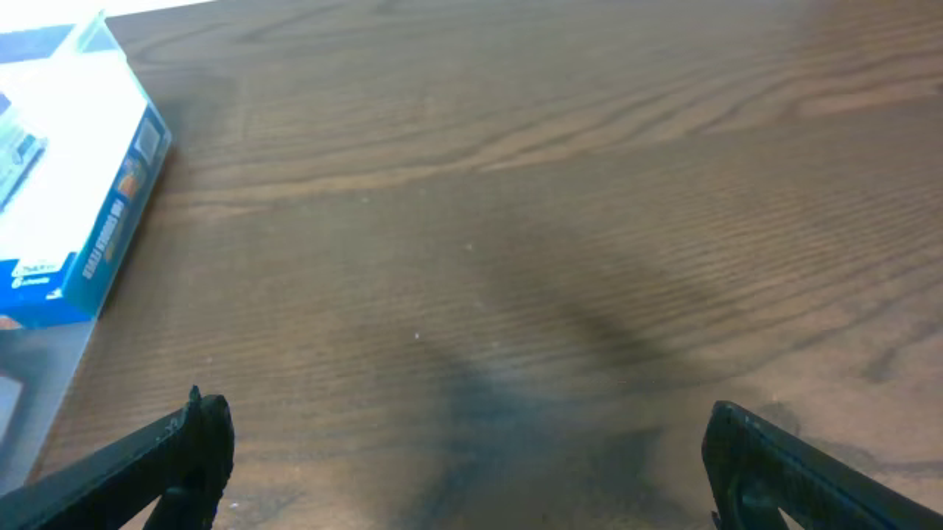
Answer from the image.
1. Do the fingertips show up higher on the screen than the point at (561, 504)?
yes
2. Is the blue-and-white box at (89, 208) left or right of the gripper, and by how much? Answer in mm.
224 mm to the left
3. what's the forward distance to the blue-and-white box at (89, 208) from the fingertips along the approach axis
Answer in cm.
19.3 cm
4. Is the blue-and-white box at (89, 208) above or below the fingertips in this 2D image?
above
